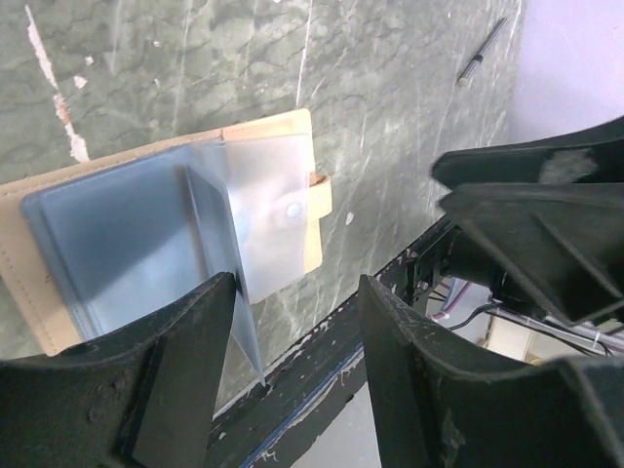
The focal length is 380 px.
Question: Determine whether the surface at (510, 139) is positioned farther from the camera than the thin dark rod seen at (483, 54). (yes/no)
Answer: yes

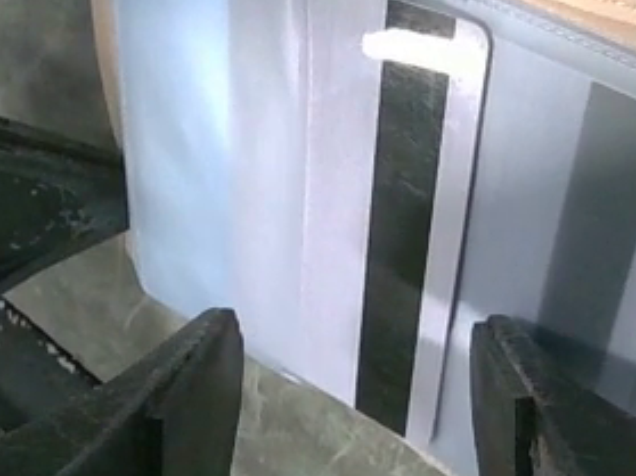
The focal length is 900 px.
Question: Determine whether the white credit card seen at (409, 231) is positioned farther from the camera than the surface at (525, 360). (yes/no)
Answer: yes

